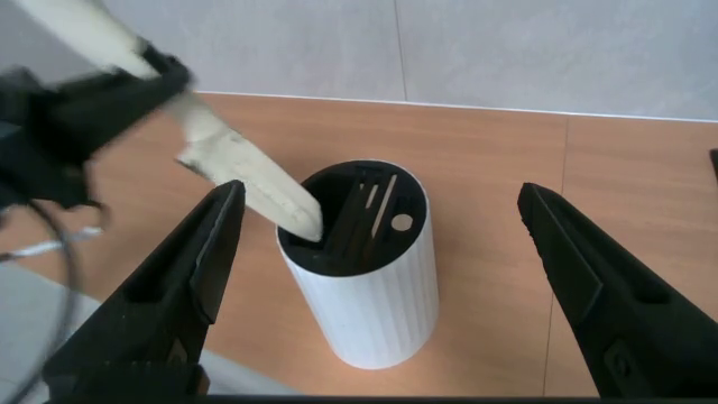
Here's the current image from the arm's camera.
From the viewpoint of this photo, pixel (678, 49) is 49.4 centimeters away.
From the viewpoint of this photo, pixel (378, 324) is 36.0 centimeters away.
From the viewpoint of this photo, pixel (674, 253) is 45.6 centimeters away.
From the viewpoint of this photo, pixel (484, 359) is 41.5 centimeters away.
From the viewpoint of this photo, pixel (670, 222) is 48.8 centimeters away.
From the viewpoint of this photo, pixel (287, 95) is 89.2 centimeters away.
